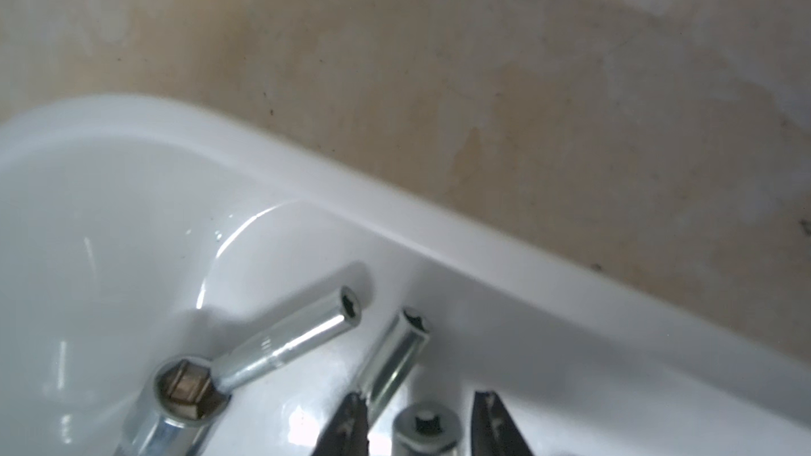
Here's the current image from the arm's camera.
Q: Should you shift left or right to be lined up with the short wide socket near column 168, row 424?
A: Left
